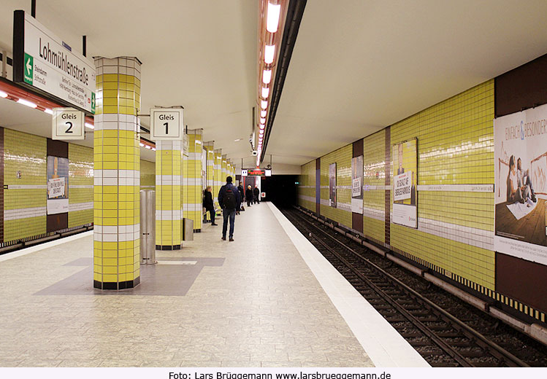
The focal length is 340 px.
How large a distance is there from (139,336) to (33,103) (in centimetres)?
424

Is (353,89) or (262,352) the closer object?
(262,352)

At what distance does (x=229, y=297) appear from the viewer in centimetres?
447

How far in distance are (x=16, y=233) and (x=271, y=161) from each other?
1737 centimetres

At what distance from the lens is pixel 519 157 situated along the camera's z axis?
4408mm

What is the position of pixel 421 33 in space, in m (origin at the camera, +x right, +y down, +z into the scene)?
(1.59, -1.68, 3.68)

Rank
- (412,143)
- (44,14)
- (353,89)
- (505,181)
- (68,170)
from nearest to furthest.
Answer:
1. (44,14)
2. (505,181)
3. (353,89)
4. (412,143)
5. (68,170)

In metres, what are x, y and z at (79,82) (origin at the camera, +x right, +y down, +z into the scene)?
(-2.12, -1.17, 3.73)

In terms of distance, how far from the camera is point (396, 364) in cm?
278

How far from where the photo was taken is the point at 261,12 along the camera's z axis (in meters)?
3.26

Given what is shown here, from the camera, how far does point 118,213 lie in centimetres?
478

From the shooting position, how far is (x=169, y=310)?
3972 mm

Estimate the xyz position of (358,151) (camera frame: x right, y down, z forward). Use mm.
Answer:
(2986, -1352, 12048)

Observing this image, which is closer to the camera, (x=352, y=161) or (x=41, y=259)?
(x=41, y=259)

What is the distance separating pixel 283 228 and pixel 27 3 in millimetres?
9997

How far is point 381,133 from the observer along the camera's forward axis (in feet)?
32.1

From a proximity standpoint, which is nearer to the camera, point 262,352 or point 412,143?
point 262,352

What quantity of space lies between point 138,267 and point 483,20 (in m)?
5.22

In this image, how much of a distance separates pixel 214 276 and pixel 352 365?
3.20m

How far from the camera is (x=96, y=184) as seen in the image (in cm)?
482

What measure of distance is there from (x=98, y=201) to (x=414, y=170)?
6279 mm

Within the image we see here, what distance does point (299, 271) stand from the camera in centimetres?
593

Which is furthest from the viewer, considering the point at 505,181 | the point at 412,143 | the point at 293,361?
the point at 412,143
